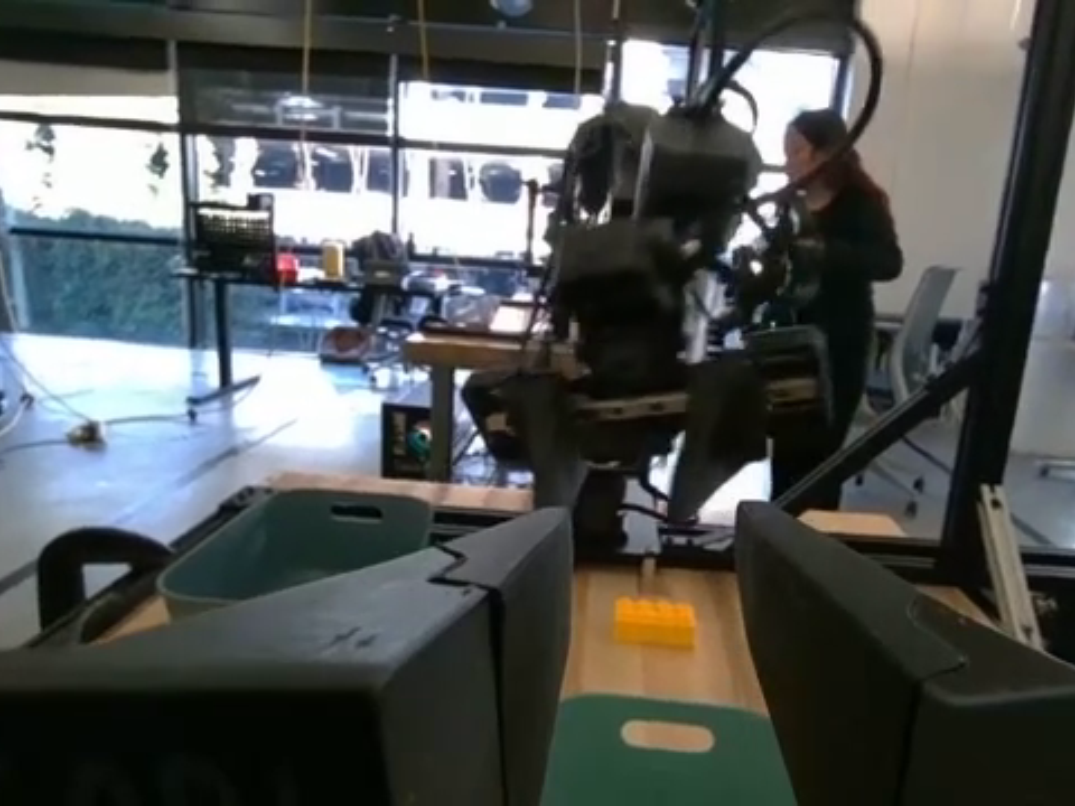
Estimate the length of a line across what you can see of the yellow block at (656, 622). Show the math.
Actual size ≈ 6.5 cm
Edge pixels: (614, 618), (694, 626)
Size in pixels = √((694 − 614)² + (626 − 618)²) = 80 px
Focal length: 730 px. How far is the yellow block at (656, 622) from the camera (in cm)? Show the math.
Distance from the camera = focal length × actual size ÷ size in pixels = 730 × 6.5 ÷ 80 = 59.3 cm
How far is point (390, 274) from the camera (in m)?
3.831
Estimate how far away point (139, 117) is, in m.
3.975
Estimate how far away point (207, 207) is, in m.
3.697
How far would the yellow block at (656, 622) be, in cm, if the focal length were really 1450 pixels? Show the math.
Distance from the camera = focal length × actual size ÷ size in pixels = 1450 × 6.5 ÷ 80 = 117.8 cm
